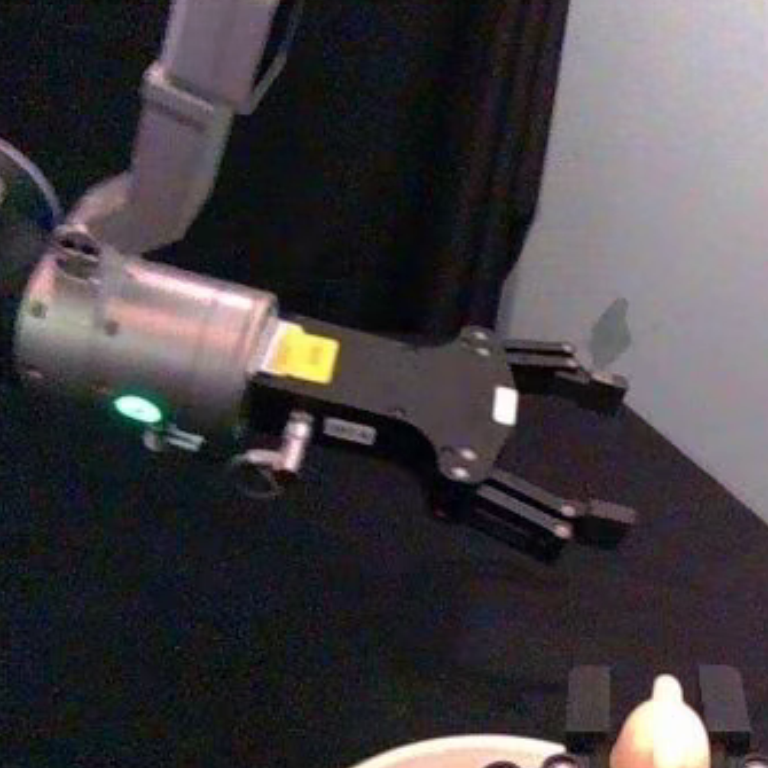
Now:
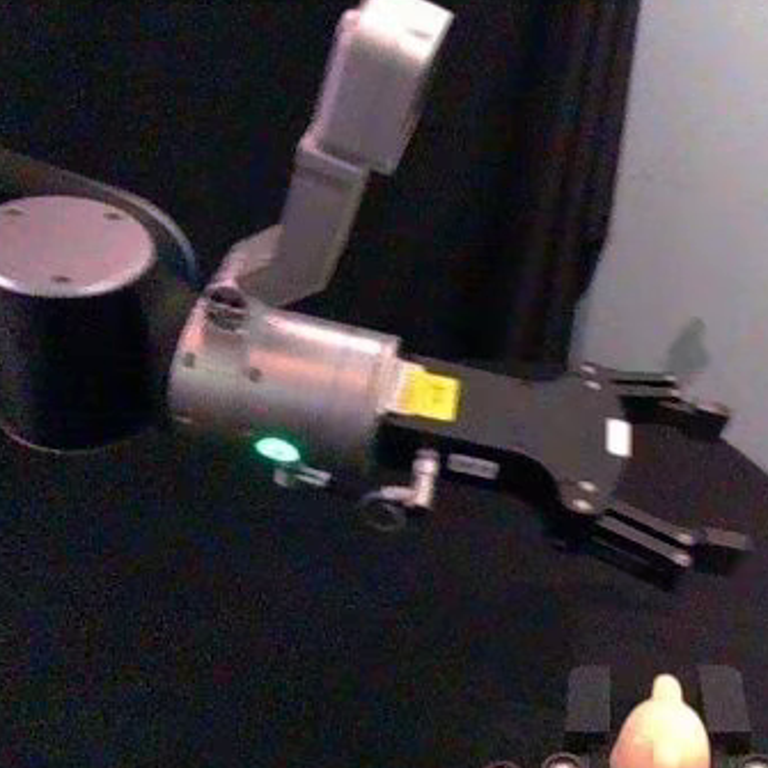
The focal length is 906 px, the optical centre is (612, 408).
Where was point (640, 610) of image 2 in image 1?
[540, 587]
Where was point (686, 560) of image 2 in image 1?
[567, 532]
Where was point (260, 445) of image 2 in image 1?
[119, 404]
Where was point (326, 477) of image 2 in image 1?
[199, 441]
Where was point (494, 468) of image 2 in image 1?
[371, 434]
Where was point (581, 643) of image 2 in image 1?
[474, 618]
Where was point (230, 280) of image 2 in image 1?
[80, 225]
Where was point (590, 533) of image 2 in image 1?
[470, 502]
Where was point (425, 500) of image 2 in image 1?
[294, 465]
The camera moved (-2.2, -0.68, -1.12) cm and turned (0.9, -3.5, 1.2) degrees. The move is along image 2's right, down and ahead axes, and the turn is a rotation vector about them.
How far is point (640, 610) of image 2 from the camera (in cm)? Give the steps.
Same point in image 1: (540, 587)
Lens distortion: small
Without the rotation = (540, 587) rotated by (-0.9, 3.5, -1.2) degrees = (599, 602)
Shift in x = 599 - 640 = -41 px
Pixels from centre = 599 - 612 = -13 px
Depth = (focal length * move right - pixels from centre * move ahead) / shift = (906 * (-2.2) - (-13) * (-1.12)) / (-41) = (-1993.2 - 14.56) / (-41) = -2007.76 / (-41) = 49.0 cm
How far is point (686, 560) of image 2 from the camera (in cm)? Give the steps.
Same point in image 1: (567, 532)
Lens distortion: small
Without the rotation = (567, 532) rotated by (-0.9, 3.5, -1.2) degrees = (625, 547)
Shift in x = 625 - 686 = -61 px
Pixels from centre = 625 - 612 = 13 px
Depth = (focal length * move right - pixels from centre * move ahead) / shift = (906 * (-2.2) - 13 * (-1.12)) / (-61) = (-1993.2 - (-14.56)) / (-61) = -1978.64 / (-61) = 32.4 cm
